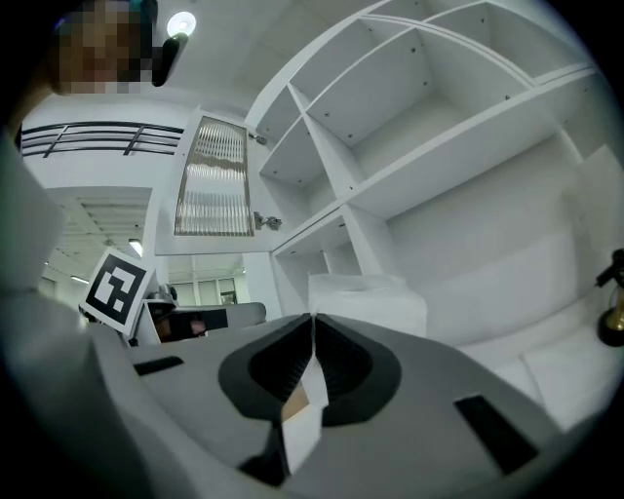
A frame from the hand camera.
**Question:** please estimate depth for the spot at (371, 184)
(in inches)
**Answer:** 8.8 inches.

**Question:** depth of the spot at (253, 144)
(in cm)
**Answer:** It's 56.7 centimetres away.

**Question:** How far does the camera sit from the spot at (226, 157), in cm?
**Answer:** I'd estimate 45.2 centimetres.

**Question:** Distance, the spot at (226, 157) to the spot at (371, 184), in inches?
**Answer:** approx 20.9 inches

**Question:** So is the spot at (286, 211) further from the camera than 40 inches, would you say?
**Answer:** No

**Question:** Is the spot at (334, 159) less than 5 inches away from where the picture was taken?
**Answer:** No

